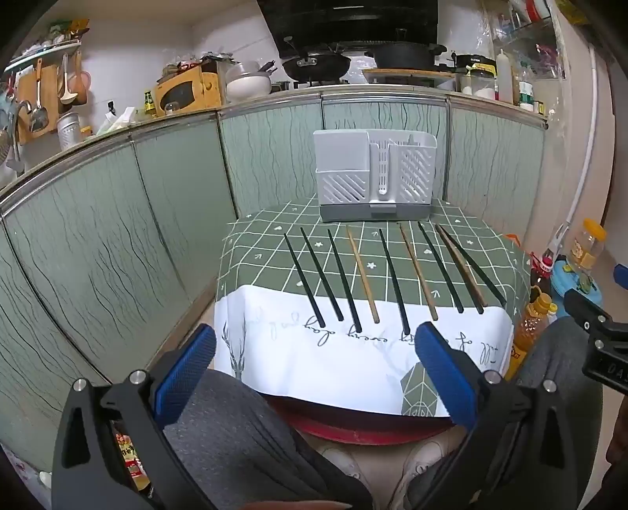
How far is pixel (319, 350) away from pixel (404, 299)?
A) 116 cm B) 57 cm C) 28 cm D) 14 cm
D)

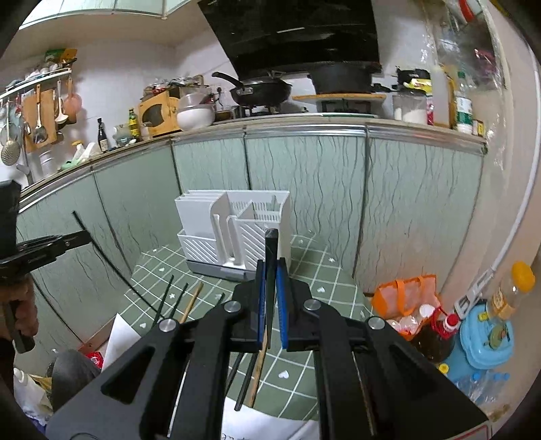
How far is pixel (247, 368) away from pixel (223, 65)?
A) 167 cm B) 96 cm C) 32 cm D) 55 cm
A)

